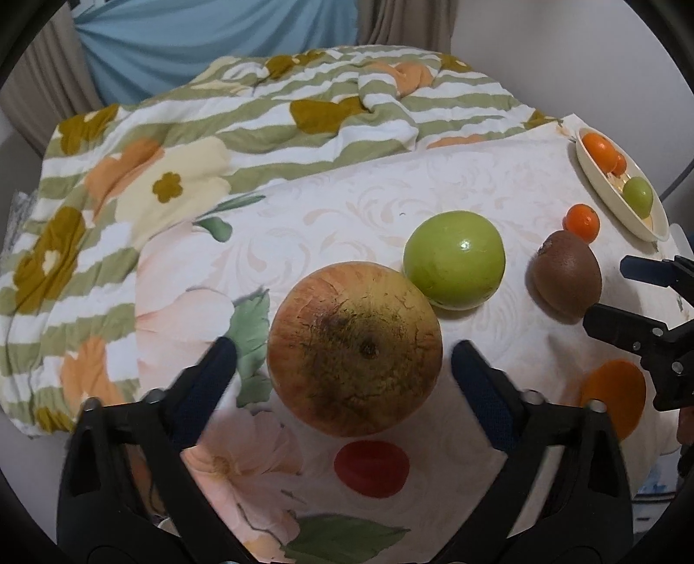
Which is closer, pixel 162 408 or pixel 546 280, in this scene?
pixel 162 408

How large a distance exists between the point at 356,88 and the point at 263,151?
31.6cm

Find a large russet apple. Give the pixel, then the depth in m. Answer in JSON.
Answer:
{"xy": [354, 349], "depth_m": 0.085}

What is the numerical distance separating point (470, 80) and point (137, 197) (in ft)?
3.363

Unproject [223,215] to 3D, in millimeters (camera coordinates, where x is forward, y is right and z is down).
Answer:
(188, -94, -39)

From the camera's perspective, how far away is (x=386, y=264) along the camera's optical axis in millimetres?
165

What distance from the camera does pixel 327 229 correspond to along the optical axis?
179 millimetres

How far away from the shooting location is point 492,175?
206mm

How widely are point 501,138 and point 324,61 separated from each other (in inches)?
25.18

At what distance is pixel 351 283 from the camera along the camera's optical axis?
94 millimetres

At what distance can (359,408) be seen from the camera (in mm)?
79

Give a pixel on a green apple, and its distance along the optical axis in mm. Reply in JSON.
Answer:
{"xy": [454, 259], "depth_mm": 115}

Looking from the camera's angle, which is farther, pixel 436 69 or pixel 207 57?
pixel 207 57

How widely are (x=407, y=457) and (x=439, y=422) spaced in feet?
0.092

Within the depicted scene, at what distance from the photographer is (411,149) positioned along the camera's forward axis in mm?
450

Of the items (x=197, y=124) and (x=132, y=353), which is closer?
(x=132, y=353)

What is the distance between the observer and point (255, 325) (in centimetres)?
14.8

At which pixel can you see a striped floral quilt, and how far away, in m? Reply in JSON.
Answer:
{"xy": [260, 130], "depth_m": 0.496}

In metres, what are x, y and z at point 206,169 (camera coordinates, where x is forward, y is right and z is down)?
(0.459, -0.278, -0.193)

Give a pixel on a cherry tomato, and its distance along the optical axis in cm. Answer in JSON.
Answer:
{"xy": [372, 462], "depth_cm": 9.4}

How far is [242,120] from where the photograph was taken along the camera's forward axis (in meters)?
0.521
